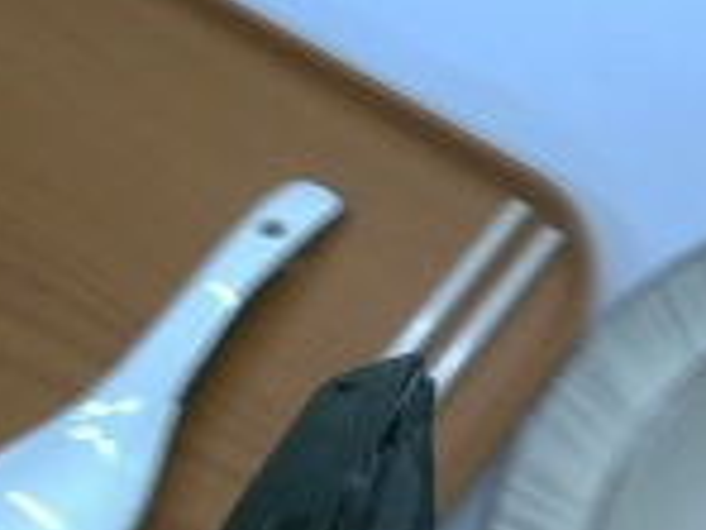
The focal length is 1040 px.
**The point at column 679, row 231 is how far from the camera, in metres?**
Around 0.254 metres.

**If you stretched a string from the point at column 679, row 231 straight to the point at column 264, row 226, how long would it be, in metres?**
Estimated: 0.105 metres.

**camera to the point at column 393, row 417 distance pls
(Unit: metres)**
Estimated at 0.091 metres.

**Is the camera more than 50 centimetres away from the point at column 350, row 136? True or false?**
False

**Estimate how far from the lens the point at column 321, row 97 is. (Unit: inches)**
About 12.0 inches from the camera.

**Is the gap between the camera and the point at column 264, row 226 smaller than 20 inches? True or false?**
True

